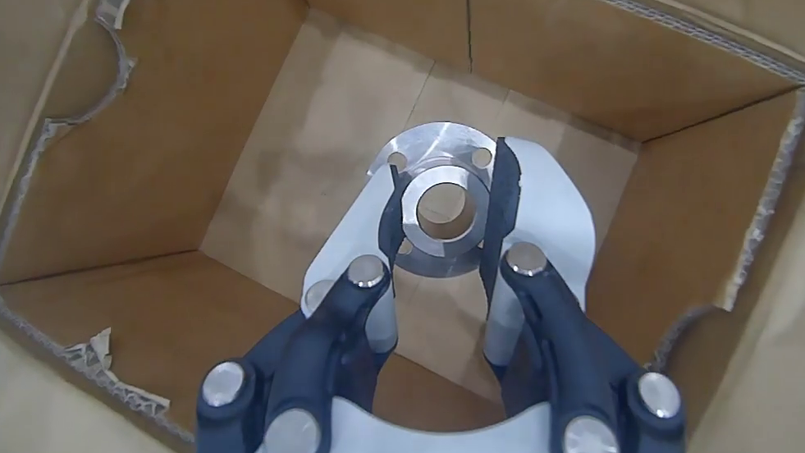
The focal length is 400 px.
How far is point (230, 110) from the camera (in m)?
0.280
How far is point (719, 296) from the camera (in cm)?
14.4
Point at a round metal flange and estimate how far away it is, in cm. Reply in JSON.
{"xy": [434, 153], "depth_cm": 13.0}
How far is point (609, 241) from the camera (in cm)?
28.4
